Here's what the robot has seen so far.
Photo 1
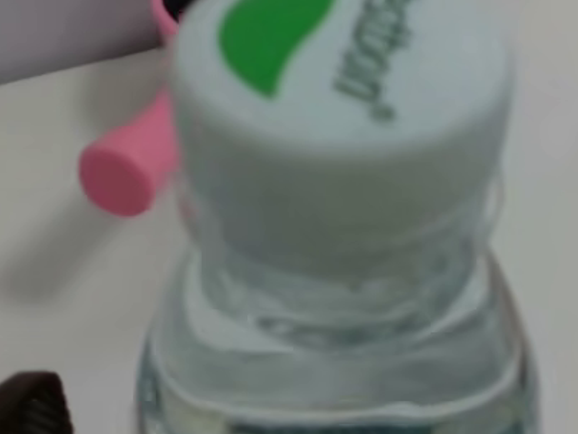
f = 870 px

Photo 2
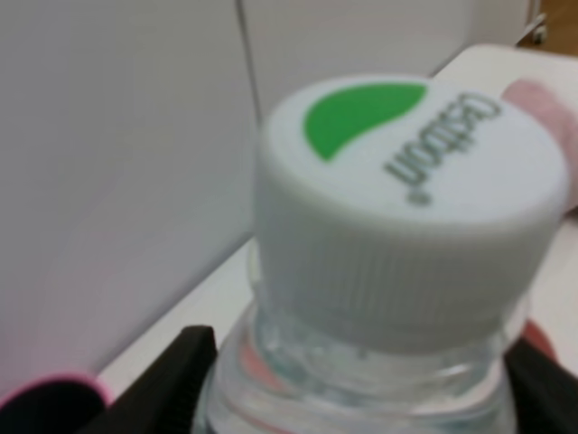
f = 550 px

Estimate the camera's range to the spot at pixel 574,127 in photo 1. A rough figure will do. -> 40 centimeters
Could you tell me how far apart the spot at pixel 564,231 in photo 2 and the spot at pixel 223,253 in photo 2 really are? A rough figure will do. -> 29 centimeters
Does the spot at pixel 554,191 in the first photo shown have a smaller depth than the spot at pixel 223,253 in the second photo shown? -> yes
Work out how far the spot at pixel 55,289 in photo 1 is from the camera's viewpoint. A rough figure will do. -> 32 centimeters
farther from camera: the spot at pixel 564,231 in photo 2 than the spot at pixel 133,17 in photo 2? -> yes
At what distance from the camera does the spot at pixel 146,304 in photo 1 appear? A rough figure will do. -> 31 centimeters
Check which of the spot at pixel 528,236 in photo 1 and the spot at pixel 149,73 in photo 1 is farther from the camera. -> the spot at pixel 149,73 in photo 1
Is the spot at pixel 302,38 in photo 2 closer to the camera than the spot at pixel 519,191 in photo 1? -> no
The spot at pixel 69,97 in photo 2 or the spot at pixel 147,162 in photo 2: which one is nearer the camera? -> the spot at pixel 69,97 in photo 2
